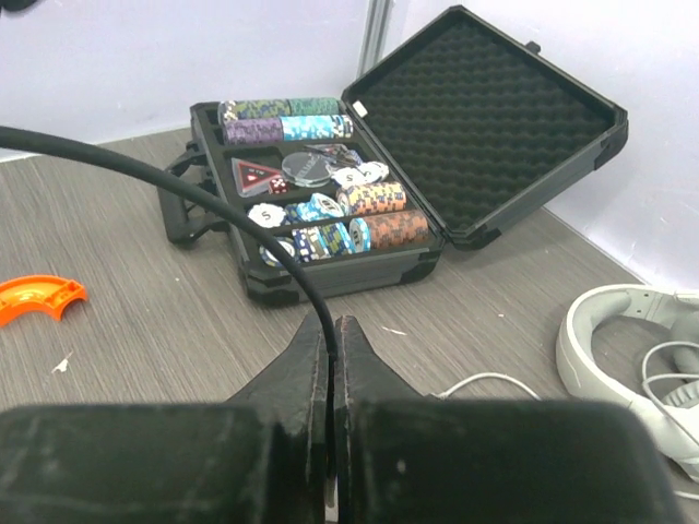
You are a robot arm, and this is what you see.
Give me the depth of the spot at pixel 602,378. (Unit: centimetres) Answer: Approx. 39 centimetres.
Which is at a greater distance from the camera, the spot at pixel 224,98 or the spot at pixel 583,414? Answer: The spot at pixel 224,98.
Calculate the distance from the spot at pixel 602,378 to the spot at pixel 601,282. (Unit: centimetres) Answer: Approx. 21 centimetres.
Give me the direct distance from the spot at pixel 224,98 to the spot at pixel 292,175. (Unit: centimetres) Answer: Approx. 33 centimetres.
